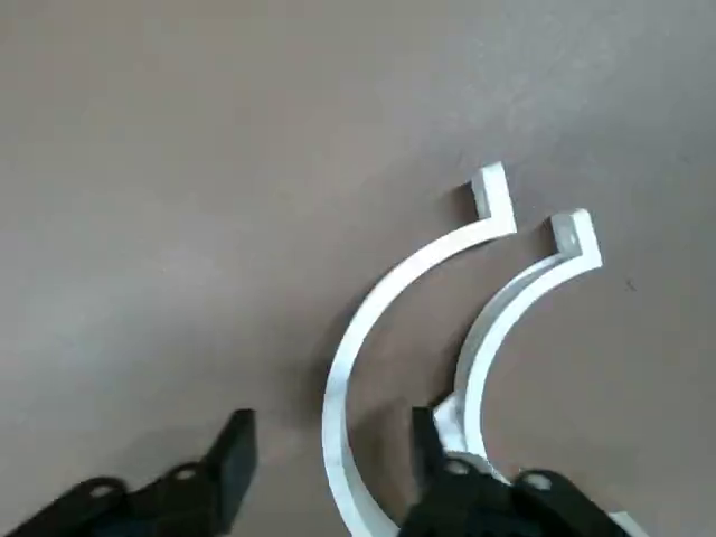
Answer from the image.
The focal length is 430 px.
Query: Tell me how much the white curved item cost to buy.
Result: I can't tell its price from the photo.
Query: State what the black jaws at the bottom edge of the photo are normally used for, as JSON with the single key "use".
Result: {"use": "gripping and holding objects"}
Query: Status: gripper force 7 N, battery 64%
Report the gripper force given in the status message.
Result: The gripper force is 7 N.
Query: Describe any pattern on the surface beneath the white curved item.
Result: The surface is plain grey-brown with no clear pattern, just some faint lighter patches.
Query: whats the distance to the spot at x=503, y=320 from the gripper fingers
Answer in a sentence.
Result: Measured at the fingertips, my distance to the spot at x=503, y=320 is 7.2 cm.
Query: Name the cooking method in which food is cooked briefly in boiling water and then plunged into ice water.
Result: Blanching
